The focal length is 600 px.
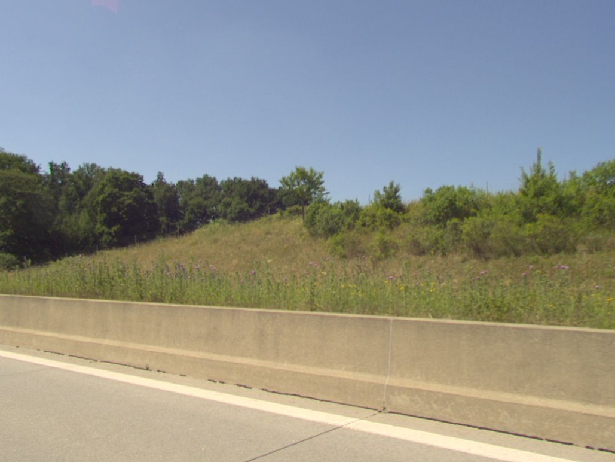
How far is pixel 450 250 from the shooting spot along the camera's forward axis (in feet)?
119

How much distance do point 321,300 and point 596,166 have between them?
103ft

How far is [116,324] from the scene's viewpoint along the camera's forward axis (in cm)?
900

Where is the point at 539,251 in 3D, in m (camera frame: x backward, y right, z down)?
(-33.25, 12.52, 1.10)

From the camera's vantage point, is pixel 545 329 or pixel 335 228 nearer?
pixel 545 329

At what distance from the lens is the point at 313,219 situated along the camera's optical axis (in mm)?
47133

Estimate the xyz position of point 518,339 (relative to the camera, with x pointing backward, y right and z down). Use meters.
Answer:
(-5.39, 1.86, 0.93)

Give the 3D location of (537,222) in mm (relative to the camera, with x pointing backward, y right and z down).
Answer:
(-34708, 12912, -390)

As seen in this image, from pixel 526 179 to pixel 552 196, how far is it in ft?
13.8

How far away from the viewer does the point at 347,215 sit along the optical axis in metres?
45.3

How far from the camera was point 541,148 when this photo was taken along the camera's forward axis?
1539 inches

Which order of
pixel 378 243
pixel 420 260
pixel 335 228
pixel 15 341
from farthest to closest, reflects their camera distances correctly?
pixel 335 228, pixel 378 243, pixel 420 260, pixel 15 341

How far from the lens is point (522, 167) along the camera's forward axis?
39.2 m

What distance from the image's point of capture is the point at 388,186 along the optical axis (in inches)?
1796

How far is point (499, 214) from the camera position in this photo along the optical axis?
126ft

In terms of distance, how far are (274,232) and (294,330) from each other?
146ft

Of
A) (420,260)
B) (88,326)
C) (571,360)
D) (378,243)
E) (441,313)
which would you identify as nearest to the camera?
(571,360)

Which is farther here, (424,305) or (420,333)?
(424,305)

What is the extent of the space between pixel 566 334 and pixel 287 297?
4.28 metres

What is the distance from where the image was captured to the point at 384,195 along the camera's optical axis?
4519cm

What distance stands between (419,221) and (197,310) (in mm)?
35851

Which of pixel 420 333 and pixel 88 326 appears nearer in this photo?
pixel 420 333

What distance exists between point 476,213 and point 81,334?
33427mm
